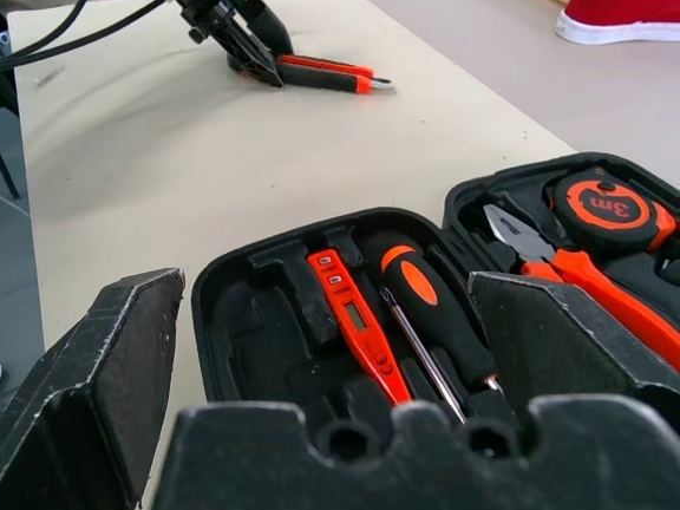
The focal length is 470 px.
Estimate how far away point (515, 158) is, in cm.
33.8
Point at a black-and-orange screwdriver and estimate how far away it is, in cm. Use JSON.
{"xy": [426, 295], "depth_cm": 23.3}
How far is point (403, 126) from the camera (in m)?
0.370
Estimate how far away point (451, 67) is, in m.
0.434
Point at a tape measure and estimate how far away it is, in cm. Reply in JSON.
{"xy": [602, 208], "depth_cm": 26.7}
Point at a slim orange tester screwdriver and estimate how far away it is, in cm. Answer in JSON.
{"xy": [355, 325], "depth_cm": 22.6}
